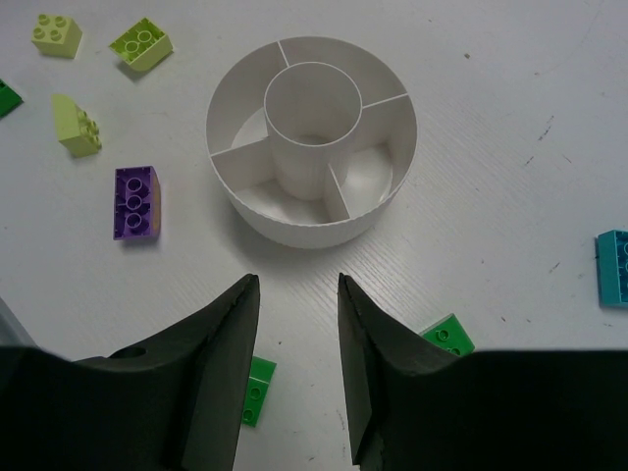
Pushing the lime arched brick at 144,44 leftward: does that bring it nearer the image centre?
no
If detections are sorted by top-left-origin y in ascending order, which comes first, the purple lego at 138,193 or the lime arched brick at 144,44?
the lime arched brick
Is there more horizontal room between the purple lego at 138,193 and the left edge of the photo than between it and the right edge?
no
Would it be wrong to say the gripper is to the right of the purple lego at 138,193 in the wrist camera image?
no
